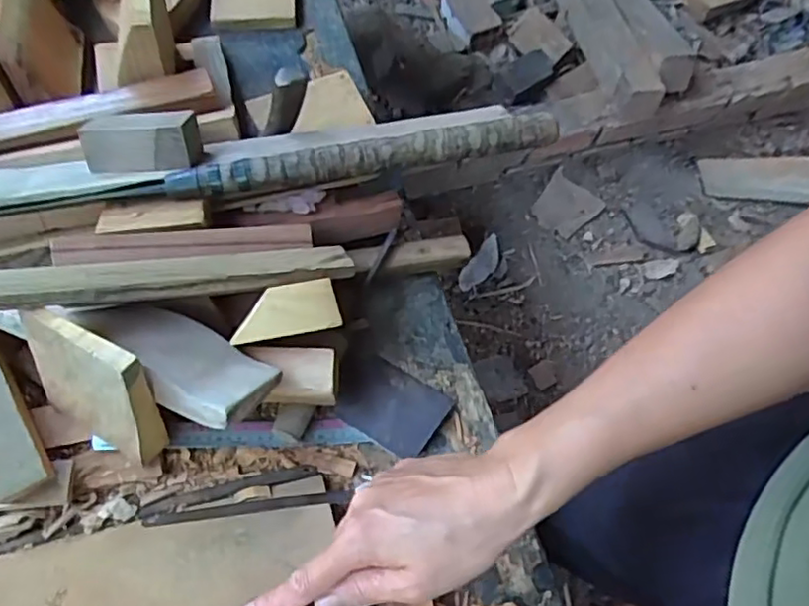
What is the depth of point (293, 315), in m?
0.563
